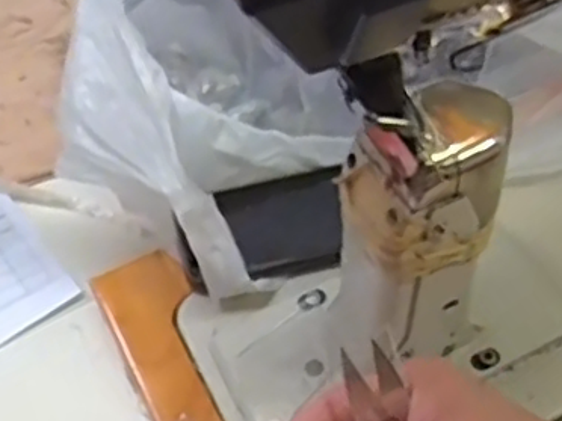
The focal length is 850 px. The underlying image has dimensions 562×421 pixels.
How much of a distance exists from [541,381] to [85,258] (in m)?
0.318

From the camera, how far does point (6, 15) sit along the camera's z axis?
0.887 meters

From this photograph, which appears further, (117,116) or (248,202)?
(248,202)

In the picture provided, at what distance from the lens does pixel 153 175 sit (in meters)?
0.494

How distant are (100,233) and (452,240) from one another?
0.310 m

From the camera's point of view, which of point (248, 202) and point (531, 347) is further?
point (248, 202)

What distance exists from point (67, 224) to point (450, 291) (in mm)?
304

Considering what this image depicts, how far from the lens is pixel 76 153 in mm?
514

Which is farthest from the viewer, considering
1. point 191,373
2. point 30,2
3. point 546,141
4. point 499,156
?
point 30,2

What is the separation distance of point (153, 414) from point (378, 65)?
0.264m

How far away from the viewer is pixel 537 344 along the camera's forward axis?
51.8 cm

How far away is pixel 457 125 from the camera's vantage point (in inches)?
14.65

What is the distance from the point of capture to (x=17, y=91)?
30.89 inches

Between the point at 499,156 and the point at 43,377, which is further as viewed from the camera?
the point at 43,377

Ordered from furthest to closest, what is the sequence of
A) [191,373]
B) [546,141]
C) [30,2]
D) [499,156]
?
[30,2]
[546,141]
[191,373]
[499,156]

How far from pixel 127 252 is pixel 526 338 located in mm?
279

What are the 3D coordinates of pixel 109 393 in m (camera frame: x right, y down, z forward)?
(-0.102, 0.110, 0.524)

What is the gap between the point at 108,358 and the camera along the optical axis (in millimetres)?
542

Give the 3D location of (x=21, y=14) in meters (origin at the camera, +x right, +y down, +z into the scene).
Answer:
(-0.260, -0.199, 0.887)

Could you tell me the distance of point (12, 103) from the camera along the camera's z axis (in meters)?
0.768

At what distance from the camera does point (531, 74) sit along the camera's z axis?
58.8cm

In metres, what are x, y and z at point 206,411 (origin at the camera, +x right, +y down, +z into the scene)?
(-0.042, 0.114, 0.491)

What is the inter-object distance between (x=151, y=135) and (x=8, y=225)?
18.5 cm
